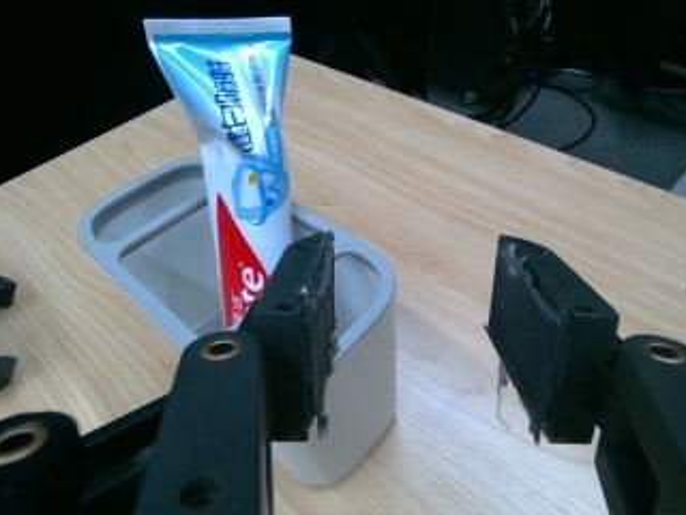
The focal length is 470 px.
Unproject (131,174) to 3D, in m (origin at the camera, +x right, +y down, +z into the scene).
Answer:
(-0.192, -0.075, 0.439)

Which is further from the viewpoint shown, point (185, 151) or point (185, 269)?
point (185, 151)

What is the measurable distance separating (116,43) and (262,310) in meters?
0.817

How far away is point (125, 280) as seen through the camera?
194 millimetres

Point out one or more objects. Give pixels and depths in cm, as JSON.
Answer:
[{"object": "toothpaste tube", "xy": [234, 172], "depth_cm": 20.0}, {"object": "grey compartment holder", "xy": [363, 355], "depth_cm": 17.6}]

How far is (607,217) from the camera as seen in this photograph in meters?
0.339

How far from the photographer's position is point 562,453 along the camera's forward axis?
23.2 cm

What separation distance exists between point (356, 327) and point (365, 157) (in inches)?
10.92

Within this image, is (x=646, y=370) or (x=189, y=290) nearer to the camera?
(x=646, y=370)

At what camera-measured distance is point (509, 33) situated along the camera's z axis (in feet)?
4.881

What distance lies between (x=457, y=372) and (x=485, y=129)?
257 millimetres

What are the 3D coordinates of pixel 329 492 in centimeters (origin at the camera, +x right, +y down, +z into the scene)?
(-0.7, 11.9, 23.7)

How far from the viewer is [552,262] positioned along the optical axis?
0.088 m

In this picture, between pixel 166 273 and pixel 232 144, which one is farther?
pixel 166 273

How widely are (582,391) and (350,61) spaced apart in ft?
4.994

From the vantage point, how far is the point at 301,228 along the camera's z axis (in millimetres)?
216

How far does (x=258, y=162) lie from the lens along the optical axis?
0.192 metres

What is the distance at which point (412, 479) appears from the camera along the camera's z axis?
0.771ft
